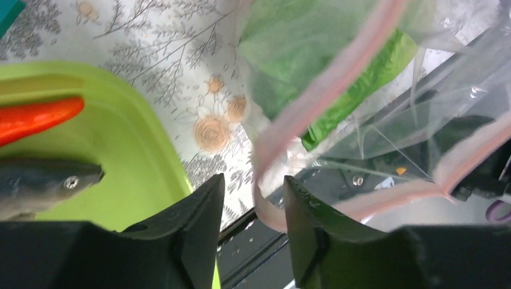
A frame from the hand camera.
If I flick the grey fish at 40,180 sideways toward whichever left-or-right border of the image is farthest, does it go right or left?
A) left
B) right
B

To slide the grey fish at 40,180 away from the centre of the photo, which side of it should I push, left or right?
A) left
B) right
B

